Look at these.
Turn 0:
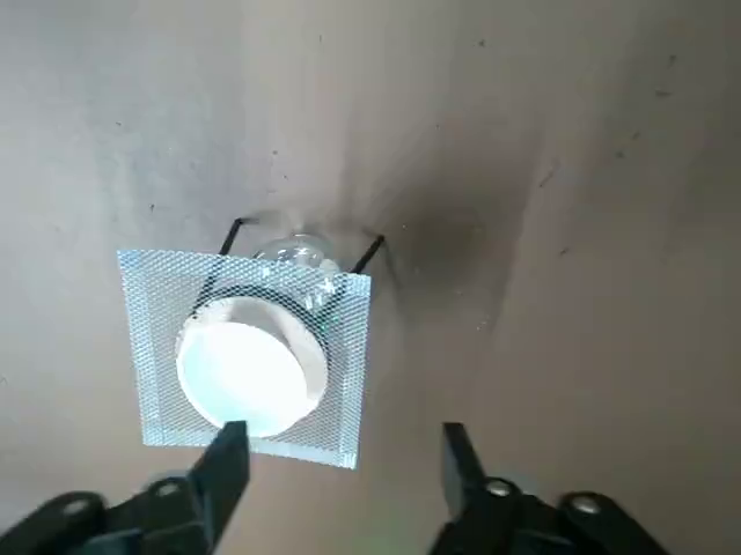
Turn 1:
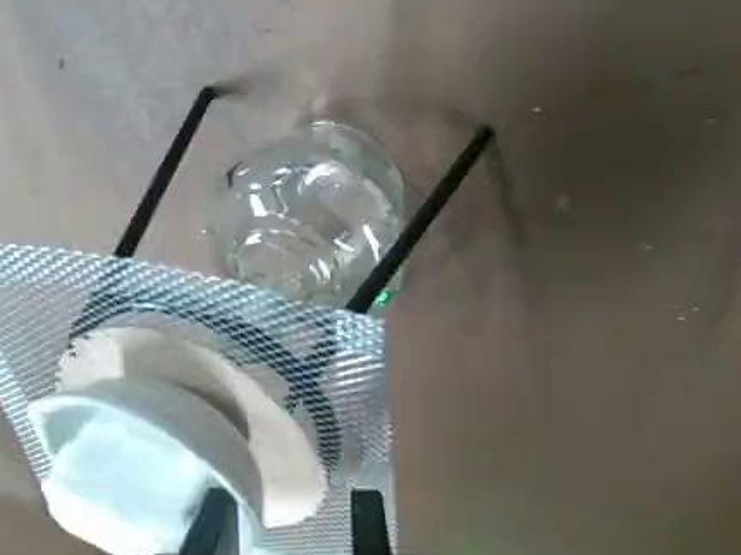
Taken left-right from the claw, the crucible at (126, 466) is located 3.8 cm left.
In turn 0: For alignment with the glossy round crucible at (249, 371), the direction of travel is left.
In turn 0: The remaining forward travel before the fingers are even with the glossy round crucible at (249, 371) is 7.1 cm.
